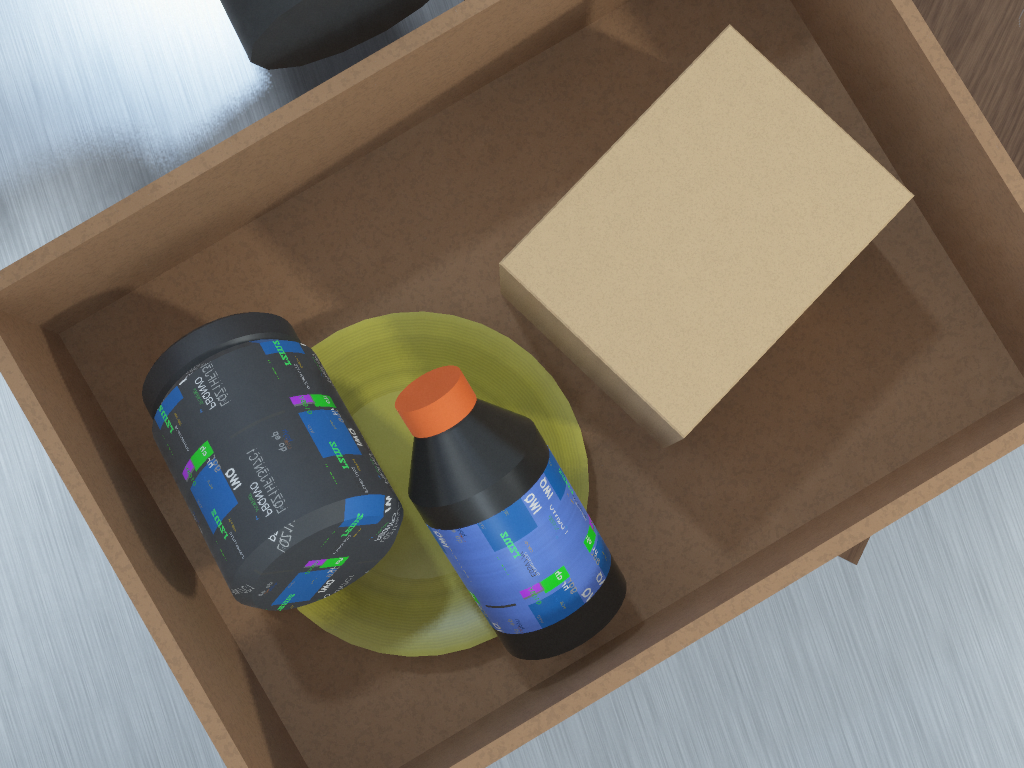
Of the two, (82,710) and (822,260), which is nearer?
(822,260)

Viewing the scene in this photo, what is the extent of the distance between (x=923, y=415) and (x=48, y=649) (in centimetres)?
40.8

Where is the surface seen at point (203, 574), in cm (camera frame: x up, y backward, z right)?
(-8.6, -79.1, -13.9)

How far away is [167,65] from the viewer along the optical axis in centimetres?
81.4

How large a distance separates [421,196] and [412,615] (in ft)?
0.62

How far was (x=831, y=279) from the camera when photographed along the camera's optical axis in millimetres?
705

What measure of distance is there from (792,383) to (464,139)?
18.6 cm

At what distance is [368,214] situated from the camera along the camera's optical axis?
804 millimetres

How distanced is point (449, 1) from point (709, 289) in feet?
0.68

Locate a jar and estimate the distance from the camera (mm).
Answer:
(269, 461), 689 mm

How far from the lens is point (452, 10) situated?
69.2 cm

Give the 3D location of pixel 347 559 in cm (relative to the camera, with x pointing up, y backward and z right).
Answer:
(-7.1, -71.6, -6.7)

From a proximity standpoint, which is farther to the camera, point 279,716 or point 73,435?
point 279,716

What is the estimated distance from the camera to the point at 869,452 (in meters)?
0.80

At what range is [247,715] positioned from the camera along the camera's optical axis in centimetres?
72.2

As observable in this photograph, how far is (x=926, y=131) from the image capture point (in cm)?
73.8

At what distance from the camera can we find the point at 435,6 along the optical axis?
0.82 metres
